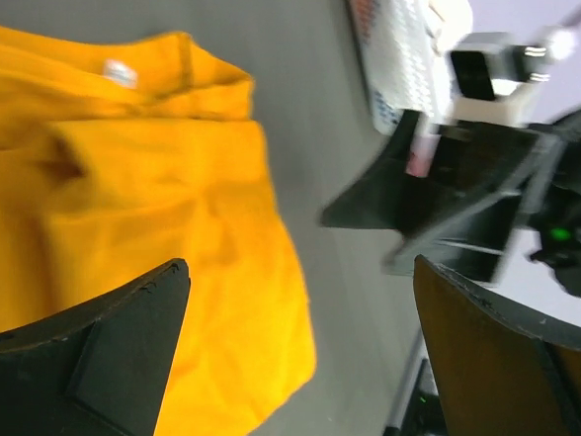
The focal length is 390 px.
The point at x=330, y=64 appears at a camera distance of 47.9 cm.
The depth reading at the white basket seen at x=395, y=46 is 52.0 cm.
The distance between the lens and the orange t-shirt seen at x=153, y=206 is 19.4 cm.
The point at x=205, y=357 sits 22.1 cm from the camera.
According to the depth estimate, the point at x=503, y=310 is 8.9 cm from the camera.
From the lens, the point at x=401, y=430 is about 55.1 cm away.
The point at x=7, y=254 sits 15.3 cm from the camera.
